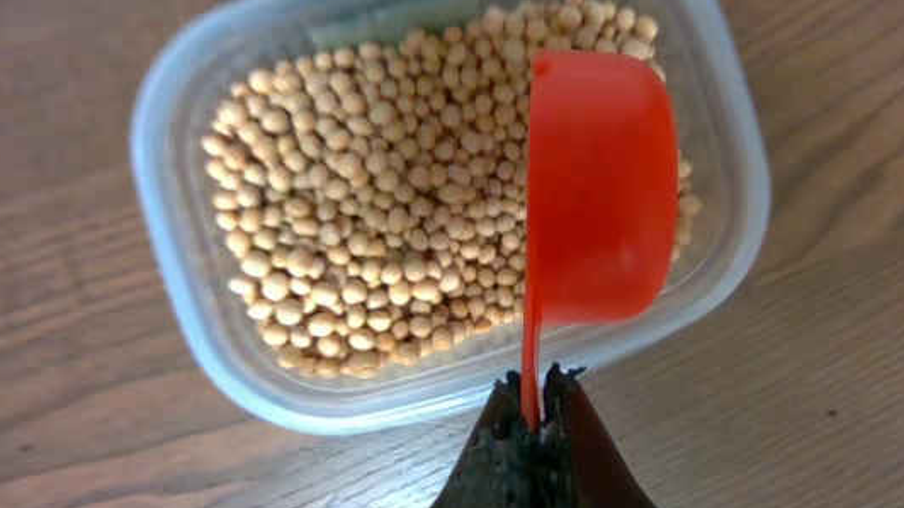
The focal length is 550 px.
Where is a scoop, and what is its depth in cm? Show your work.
Location: (600, 138)
Edge pixels: (528, 239), (672, 243)
Apparent span = sqrt((672 - 528)**2 + (243 - 239)**2) = 144 px
Actual span ~ 2.8 cm
Depth = focal length * actual span / apparent span = 550 * 2.8 / 144 = 10.7 cm
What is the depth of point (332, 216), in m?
0.156
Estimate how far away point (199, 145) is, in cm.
14.4
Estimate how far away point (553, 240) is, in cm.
10.2
